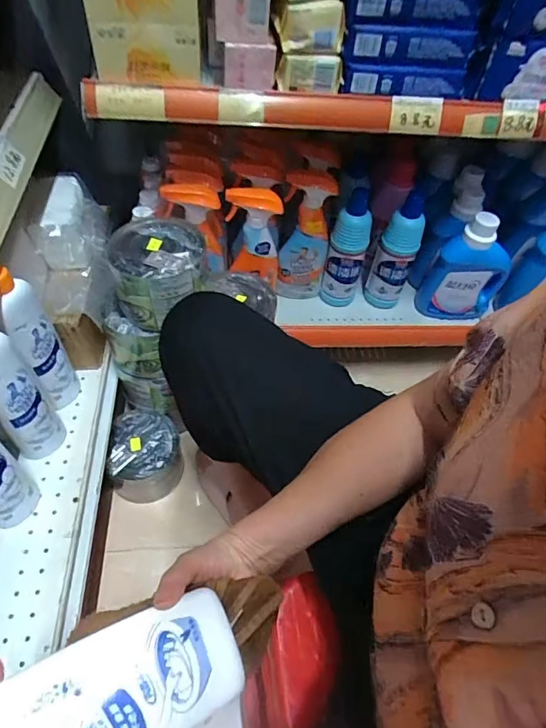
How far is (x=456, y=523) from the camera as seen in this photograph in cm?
27.1

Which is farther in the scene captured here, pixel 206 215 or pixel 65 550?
pixel 206 215

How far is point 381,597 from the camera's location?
33.9cm

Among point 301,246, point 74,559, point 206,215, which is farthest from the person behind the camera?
point 301,246

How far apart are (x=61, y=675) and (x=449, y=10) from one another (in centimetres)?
98.0

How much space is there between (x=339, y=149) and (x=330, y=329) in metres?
0.332

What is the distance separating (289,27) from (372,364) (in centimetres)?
66.3

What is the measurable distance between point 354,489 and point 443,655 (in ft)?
0.609

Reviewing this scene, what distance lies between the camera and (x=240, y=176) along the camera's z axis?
797 millimetres

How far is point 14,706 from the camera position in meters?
0.285

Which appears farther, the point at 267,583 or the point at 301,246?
the point at 301,246

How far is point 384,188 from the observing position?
3.274 feet

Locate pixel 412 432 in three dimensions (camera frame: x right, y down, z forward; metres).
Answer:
(0.124, 0.061, 0.408)

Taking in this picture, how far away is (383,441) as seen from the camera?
41.9 cm

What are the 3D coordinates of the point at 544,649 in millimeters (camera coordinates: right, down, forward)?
(127, 133, 214)

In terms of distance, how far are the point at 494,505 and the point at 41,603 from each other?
0.554m

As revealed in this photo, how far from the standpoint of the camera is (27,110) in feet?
2.141

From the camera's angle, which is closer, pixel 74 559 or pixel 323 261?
pixel 74 559

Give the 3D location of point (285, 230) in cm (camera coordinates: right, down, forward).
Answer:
(2.4, -25.0, 85.8)

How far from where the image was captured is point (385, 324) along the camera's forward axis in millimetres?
971

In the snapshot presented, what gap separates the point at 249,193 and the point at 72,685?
0.651m

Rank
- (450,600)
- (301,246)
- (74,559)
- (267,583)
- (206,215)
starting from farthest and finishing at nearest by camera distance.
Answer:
(301,246) > (206,215) > (74,559) > (267,583) > (450,600)

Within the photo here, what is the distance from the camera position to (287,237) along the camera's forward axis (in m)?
0.874
